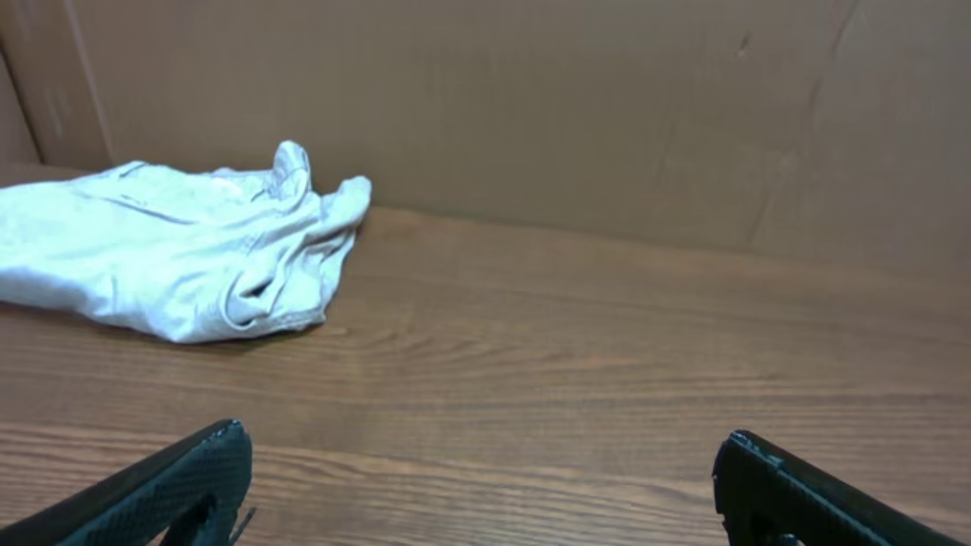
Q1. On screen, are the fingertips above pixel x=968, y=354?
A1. No

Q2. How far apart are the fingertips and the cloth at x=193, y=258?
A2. Roughly 36.3 cm

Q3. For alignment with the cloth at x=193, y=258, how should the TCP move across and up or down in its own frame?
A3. 22.7 cm to the left / 8.2 cm down

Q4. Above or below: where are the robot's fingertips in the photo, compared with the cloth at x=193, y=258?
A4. Below

